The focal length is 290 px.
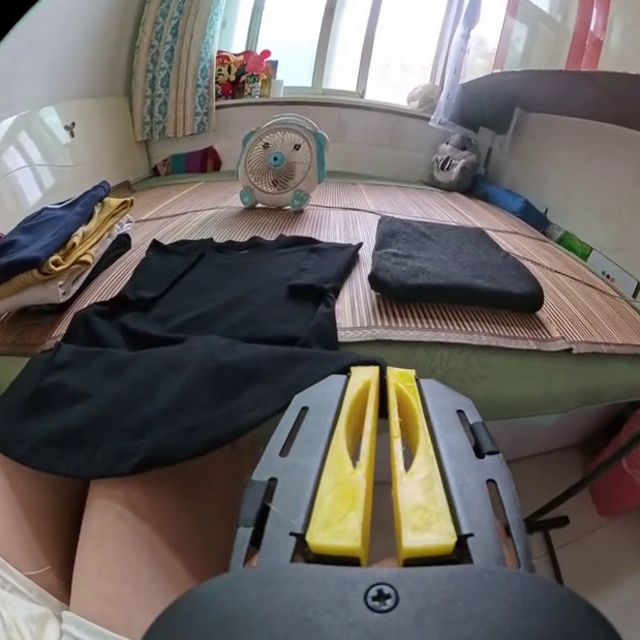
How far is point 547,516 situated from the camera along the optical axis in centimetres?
55.5

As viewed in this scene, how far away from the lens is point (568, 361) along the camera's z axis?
411 mm

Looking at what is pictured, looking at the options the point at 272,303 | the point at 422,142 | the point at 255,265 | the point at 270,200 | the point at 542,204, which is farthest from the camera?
the point at 422,142

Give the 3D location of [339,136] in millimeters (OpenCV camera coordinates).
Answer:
(68, -1246, 1816)

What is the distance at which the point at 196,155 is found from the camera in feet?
6.039

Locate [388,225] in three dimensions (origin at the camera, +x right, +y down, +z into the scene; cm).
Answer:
(15.9, -23.7, 69.6)

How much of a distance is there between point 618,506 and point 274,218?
1.479 meters

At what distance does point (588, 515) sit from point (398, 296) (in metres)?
0.996

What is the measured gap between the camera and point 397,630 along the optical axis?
0.029 metres

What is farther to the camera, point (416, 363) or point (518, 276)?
point (518, 276)

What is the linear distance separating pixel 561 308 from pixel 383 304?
1.470 ft

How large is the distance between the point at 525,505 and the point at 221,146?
251.9 cm

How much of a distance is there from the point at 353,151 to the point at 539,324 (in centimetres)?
183.0

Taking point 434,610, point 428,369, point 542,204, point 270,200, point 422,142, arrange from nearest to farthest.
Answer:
point 434,610
point 428,369
point 270,200
point 542,204
point 422,142

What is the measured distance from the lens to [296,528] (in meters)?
0.056

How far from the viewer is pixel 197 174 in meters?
1.832

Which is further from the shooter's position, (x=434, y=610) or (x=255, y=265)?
(x=255, y=265)

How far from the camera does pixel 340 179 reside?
166.4 cm

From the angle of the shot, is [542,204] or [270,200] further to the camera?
[542,204]

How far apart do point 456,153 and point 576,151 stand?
75.2 centimetres

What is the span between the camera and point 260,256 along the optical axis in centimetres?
65.5

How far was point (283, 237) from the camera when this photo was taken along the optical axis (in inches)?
28.07

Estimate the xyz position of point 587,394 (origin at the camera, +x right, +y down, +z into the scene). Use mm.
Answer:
(542, 130, 406)
